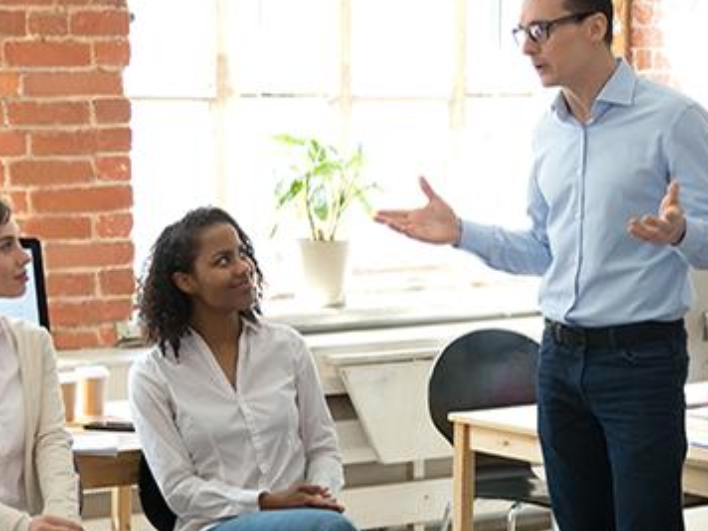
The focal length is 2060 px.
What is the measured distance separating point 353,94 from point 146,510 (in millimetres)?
2298

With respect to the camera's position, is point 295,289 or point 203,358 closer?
point 203,358

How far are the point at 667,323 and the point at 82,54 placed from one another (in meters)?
2.02

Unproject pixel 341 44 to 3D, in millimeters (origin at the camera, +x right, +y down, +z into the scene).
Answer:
(-39, -658, 6148)

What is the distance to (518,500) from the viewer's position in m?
4.97

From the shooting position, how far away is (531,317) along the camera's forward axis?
247 inches

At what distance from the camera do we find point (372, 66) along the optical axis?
625 centimetres

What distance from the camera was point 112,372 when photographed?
5.21 m

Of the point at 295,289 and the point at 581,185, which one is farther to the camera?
the point at 295,289

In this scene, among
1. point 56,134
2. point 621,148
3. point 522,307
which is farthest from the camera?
point 522,307

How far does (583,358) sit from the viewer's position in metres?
3.86

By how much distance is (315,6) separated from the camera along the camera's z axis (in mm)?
6120

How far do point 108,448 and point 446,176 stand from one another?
96.3 inches

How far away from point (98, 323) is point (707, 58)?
2217 millimetres

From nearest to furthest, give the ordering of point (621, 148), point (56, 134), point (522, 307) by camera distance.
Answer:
1. point (621, 148)
2. point (56, 134)
3. point (522, 307)

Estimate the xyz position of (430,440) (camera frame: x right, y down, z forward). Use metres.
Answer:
(0.21, 0.49, 5.78)

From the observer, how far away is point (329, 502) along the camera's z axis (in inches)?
161

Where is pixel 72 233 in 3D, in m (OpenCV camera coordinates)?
(-0.72, -0.08, 5.27)

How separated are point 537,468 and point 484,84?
161cm

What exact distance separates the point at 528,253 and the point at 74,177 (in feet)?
5.18

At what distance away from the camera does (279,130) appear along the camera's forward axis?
606 cm

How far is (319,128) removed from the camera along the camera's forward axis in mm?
6156

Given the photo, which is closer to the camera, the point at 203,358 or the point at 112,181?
the point at 203,358
